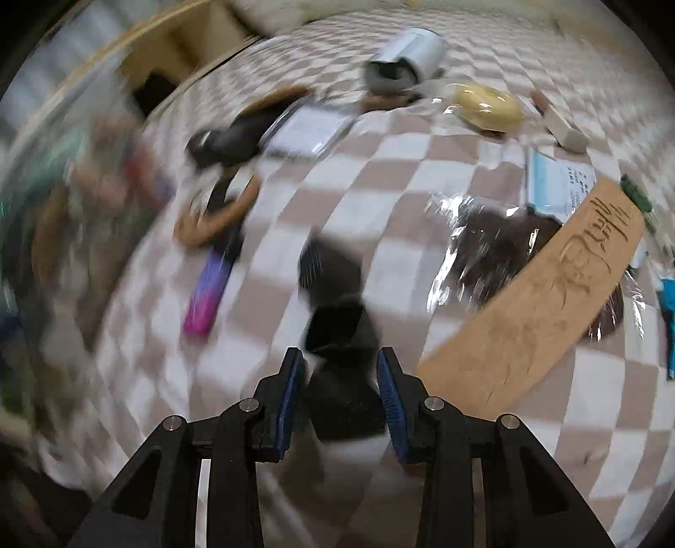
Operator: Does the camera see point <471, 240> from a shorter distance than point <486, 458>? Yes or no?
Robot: no
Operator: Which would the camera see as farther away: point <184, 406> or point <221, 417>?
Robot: point <184, 406>
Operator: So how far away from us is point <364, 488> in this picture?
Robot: 9.0 cm
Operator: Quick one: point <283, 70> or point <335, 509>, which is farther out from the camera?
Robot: point <283, 70>
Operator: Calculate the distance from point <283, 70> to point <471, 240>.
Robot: 47.1 cm
